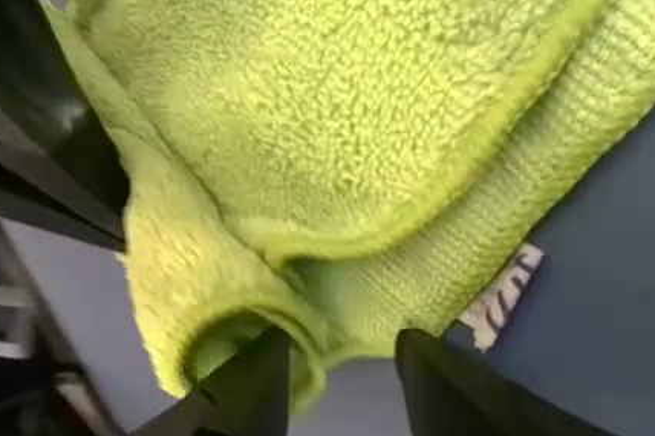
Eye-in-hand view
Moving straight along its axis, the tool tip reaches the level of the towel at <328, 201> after 1.2 in.
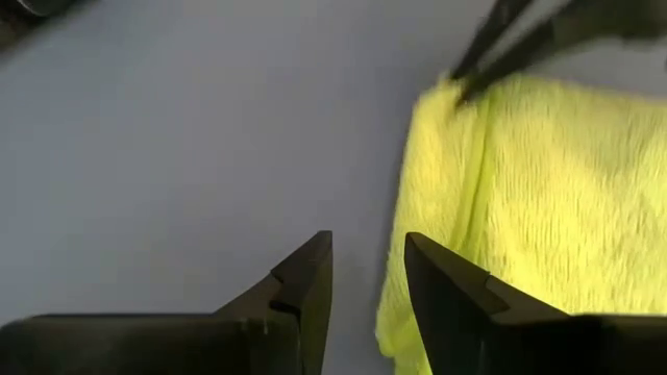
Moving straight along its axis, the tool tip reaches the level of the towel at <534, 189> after 2.8 in.
